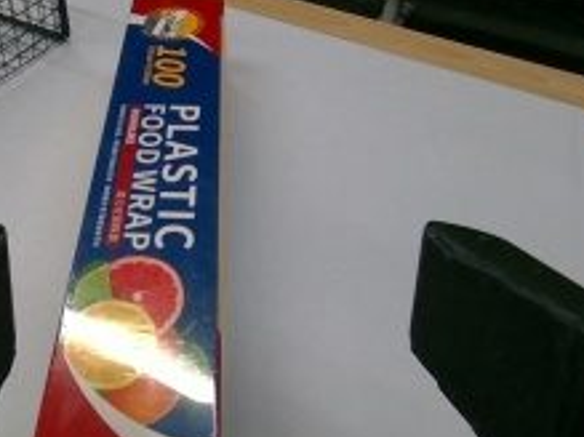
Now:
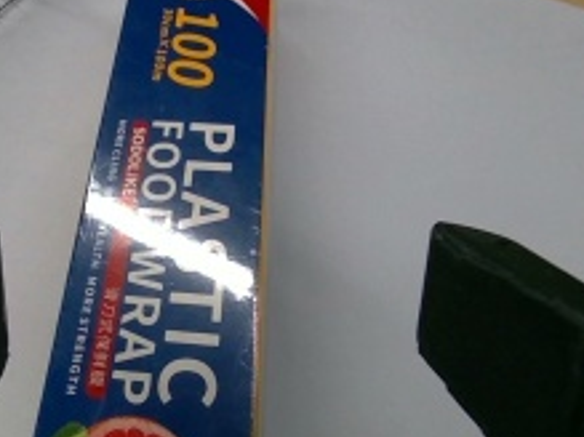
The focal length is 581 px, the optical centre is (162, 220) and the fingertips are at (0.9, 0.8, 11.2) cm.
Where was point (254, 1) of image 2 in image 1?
[210, 42]
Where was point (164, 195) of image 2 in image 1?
[153, 143]
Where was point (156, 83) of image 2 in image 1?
[145, 85]
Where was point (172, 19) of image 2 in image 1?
[154, 51]
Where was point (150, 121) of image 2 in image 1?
[142, 104]
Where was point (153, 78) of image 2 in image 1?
[143, 82]
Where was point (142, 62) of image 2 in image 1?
[135, 74]
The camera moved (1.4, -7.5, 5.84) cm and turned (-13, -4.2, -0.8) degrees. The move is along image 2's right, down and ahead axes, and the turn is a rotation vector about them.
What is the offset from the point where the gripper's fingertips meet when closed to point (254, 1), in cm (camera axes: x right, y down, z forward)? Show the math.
Same point in image 1: (210, 42)
Lens distortion: small
With the camera's turn undone = (210, 42) rotated by (13, 4.2, 0.8) degrees = (265, -117)
Shift in y = -117 − 1 = -118 px
Pixels from centre = -117 − 220 = -337 px
Depth = (focal length × move down − pixels from centre × move ahead) ÷ shift = (581 × (-7.5) − (-337) × 5.84) ÷ (-118) = (-4357.5 − (-1968.08)) ÷ (-118) = -2389.42 ÷ (-118) = 20.2 cm
Right of the camera = (x − centre x) × depth ÷ focal length = (254 − 162) × 20.2 ÷ 581 = 3.2 cm
Down from the camera = (y − centre y) × depth ÷ focal length = (1 − 220) × 20.2 ÷ 581 = -7.6 cm
Offset = (right, down, depth) − fingertips = (3.2, -7.6, 20.2) − (0.9, 0.8, 11.2) = (2.3, -8.4, 9.0) cm
Would the fingertips close on that exact spot? no
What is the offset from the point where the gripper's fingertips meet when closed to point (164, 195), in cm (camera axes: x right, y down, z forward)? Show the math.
Same point in image 1: (153, 143)
Lens distortion: small
With the camera's turn undone = (153, 143) rotated by (13, 4.2, 0.8) degrees = (199, 2)
Shift in y = 2 − 195 = -193 px
Pixels from centre = 2 − 220 = -218 px
Depth = (focal length × move down − pixels from centre × move ahead) ÷ shift = (581 × (-7.5) − (-218) × 5.84) ÷ (-193) = (-4357.5 − (-1273.12)) ÷ (-193) = -3084.38 ÷ (-193) = 16.0 cm
Right of the camera = (x − centre x) × depth ÷ focal length = (164 − 162) × 16.0 ÷ 581 = 0.1 cm
Down from the camera = (y − centre y) × depth ÷ focal length = (195 − 220) × 16.0 ÷ 581 = -0.7 cm
Offset = (right, down, depth) − fingertips = (0.1, -0.7, 16.0) − (0.9, 0.8, 11.2) = (-0.8, -1.5, 4.8) cm
Would the fingertips close on that exact spot? no
